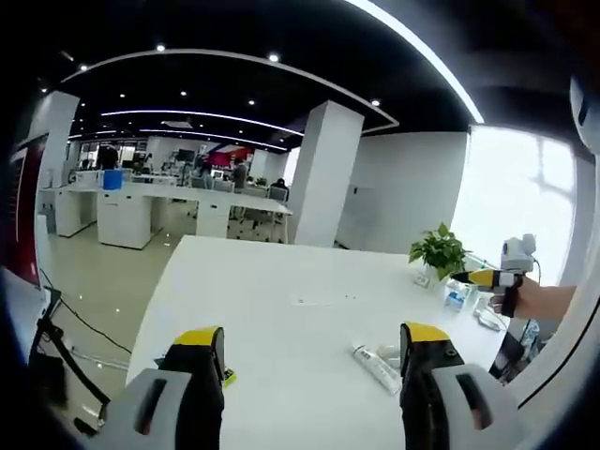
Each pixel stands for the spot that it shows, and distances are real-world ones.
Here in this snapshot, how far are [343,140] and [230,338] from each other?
9.763 feet

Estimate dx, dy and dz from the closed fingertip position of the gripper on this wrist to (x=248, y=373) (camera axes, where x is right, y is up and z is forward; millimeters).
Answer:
(-121, -230, 200)

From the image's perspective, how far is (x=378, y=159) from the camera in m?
3.321

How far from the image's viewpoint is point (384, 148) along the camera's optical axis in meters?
3.198

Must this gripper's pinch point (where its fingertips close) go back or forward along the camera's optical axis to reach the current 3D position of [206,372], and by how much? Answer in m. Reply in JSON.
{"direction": "back", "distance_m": 0.068}

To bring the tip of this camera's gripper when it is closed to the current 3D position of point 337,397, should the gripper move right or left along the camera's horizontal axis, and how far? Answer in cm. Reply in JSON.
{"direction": "right", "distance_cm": 6.3}

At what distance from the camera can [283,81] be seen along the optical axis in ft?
8.091

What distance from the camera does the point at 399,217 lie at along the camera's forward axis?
9.446ft

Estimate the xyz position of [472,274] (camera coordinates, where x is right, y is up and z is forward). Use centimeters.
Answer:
(28.8, -6.5, 25.7)

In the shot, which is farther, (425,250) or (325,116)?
(325,116)

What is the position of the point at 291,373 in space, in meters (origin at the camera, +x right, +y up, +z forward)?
(-0.038, -0.293, 0.353)

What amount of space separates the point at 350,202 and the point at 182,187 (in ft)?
10.360

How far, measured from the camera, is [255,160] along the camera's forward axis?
5474 mm

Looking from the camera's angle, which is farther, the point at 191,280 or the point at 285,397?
the point at 191,280

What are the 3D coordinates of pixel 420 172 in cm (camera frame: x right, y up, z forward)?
(169.1, 99.0, 254.5)

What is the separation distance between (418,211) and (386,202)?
65.5cm

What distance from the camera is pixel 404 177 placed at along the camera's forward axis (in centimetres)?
280.9

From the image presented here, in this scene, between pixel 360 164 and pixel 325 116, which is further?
pixel 360 164

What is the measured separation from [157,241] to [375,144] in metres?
4.114

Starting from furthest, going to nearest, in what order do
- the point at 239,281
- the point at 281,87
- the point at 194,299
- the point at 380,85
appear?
the point at 281,87 > the point at 380,85 > the point at 239,281 > the point at 194,299

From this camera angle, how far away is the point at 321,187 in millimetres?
2858

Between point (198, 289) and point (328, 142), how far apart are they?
8.859 ft

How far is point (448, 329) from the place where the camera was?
594mm

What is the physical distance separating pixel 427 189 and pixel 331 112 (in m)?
1.810

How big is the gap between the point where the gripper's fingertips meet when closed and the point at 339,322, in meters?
0.515

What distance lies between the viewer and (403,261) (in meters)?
1.458

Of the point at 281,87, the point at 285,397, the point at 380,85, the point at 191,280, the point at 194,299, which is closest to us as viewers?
the point at 285,397
